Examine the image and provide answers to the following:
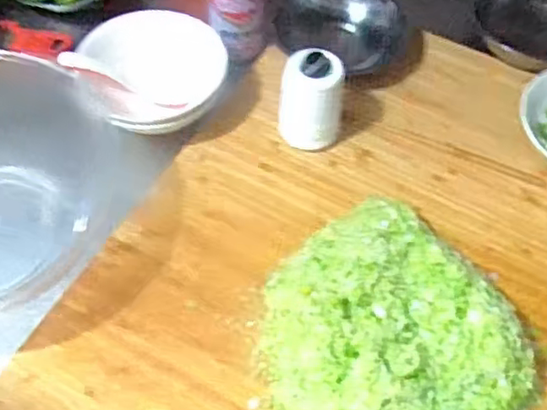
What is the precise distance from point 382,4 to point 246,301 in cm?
39.1

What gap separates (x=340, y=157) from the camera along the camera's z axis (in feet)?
2.21

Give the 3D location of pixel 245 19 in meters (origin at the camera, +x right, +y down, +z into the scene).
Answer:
(-0.031, -0.207, 0.705)

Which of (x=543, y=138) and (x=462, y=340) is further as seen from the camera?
(x=543, y=138)

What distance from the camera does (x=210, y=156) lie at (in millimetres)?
668

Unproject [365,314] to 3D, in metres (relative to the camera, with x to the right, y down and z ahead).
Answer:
(0.075, 0.089, 0.499)

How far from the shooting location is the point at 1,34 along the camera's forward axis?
2.583 feet

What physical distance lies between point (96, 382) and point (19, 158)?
0.28m

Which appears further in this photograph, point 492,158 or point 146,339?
point 492,158

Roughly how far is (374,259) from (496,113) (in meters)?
0.27

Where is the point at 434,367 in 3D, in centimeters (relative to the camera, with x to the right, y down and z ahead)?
(12.8, 13.0, 48.6)

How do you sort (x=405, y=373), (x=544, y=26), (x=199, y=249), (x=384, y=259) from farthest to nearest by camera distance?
(x=544, y=26) → (x=199, y=249) → (x=384, y=259) → (x=405, y=373)

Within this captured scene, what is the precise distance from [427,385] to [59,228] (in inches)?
15.51

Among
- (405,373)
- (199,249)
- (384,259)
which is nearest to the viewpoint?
(405,373)

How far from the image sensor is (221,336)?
1.820 ft

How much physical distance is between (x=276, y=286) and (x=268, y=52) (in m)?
0.30

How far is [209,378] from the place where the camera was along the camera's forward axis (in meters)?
0.54

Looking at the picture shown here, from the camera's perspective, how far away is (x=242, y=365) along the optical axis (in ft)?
1.77

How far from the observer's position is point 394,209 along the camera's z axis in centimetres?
58.8

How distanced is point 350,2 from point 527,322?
41.4 cm

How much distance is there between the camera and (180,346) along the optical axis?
1.810 feet

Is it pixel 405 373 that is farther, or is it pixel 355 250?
pixel 355 250

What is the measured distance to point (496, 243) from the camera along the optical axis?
617 mm
